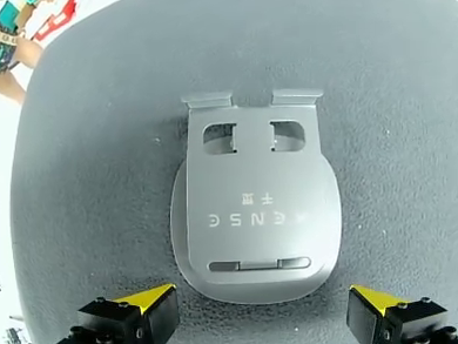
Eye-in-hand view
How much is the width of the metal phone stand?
About 8.4 centimeters across.

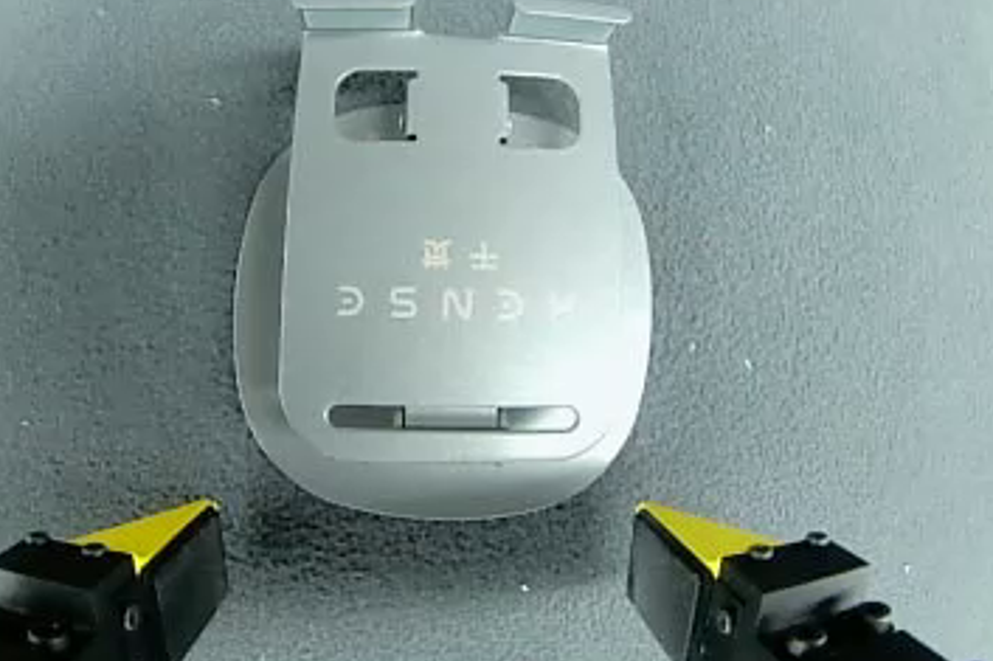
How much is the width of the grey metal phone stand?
About 8.4 centimeters across.

